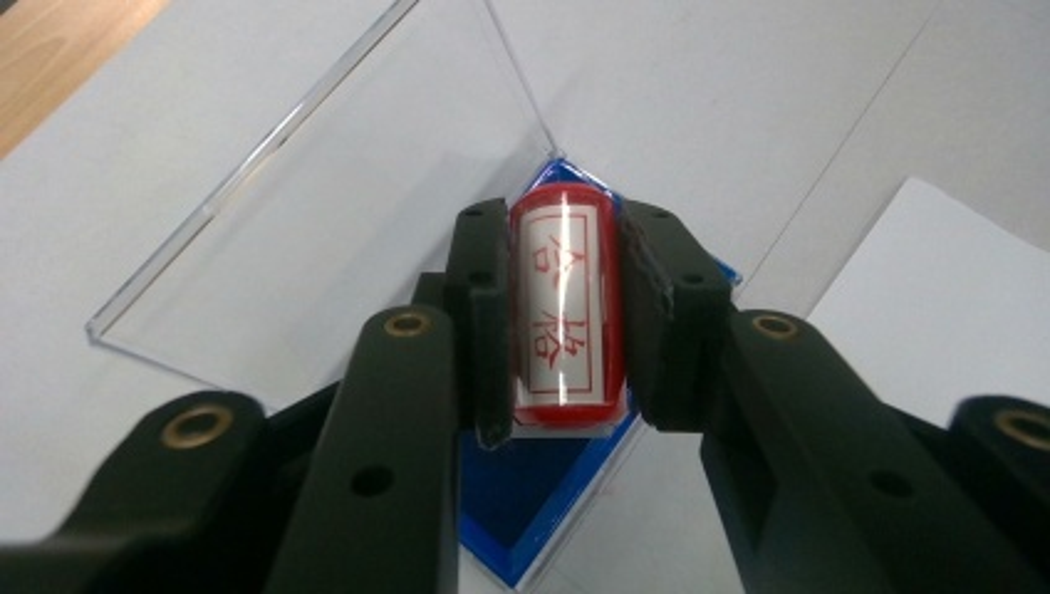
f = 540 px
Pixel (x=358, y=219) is 0.000 m above the table.
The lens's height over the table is 0.204 m.
